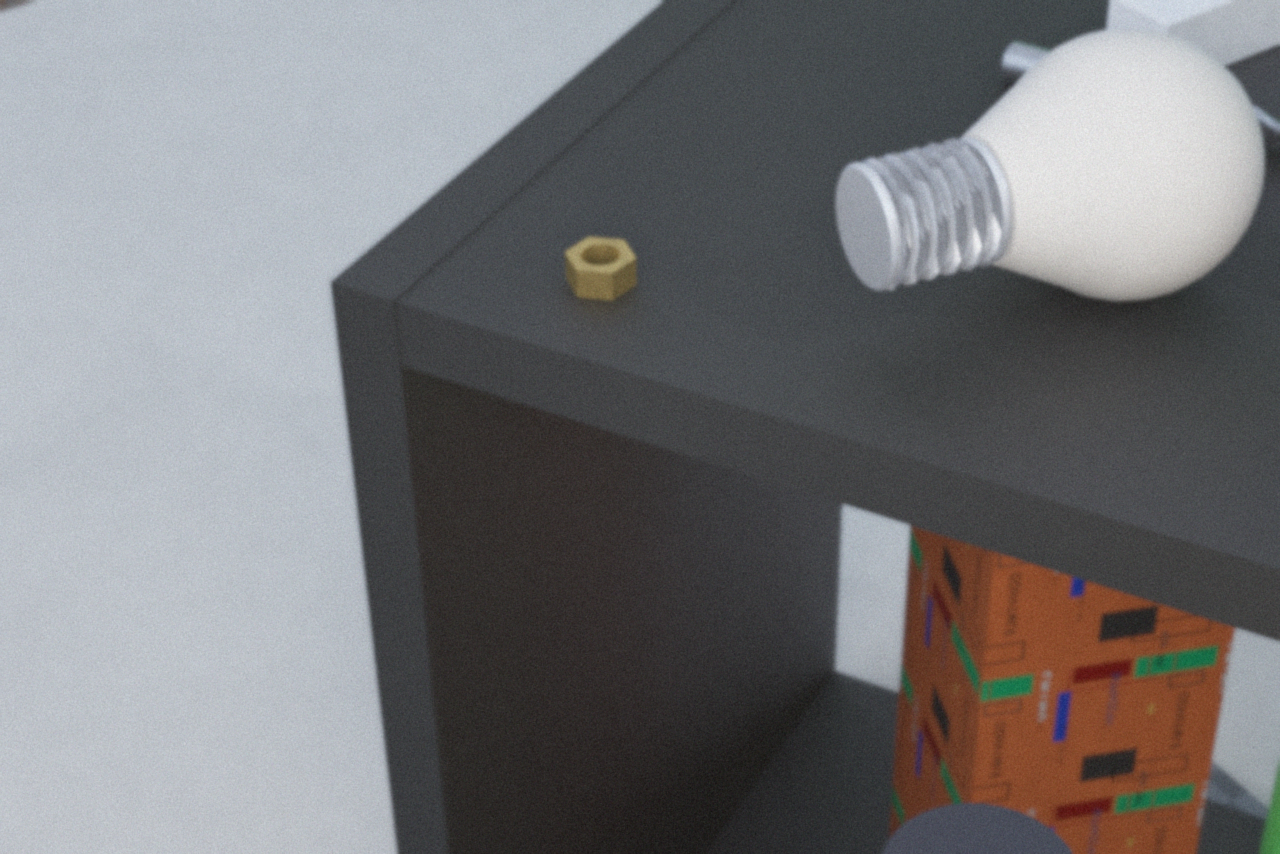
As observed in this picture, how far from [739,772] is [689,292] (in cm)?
31.0

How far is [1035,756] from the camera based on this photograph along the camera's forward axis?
2.091 feet

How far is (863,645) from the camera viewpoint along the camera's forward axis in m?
0.85

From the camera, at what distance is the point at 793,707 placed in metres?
0.79

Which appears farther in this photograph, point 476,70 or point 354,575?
point 476,70

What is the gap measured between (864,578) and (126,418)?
319 mm

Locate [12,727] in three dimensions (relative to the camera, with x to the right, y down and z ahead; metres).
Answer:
(-0.222, 0.106, 0.824)

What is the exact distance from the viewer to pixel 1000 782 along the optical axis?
641 millimetres

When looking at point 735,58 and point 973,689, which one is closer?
point 735,58

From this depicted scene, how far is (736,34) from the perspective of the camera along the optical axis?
0.57m

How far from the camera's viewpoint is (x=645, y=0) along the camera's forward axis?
127.6 centimetres

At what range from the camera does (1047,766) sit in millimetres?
641

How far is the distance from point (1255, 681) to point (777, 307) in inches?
16.63

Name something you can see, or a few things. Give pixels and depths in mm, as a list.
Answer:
- bulb (1073, 177): 439 mm

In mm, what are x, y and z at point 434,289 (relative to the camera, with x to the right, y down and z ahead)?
(-42, -28, 481)

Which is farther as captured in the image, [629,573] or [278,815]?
[278,815]

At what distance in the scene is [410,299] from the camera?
478 millimetres

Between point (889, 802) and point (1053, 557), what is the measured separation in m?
0.35
